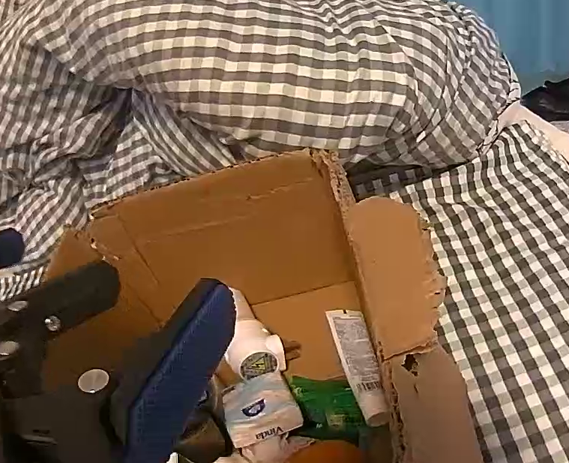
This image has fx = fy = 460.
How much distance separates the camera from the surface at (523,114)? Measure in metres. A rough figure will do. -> About 0.50 metres.
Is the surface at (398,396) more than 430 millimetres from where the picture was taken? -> No.
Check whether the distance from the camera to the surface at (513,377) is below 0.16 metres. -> No.
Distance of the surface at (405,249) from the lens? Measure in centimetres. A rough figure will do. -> About 23 centimetres.
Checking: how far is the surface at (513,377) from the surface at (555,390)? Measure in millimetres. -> About 34 millimetres.
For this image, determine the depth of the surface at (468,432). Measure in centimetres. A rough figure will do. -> About 24 centimetres.
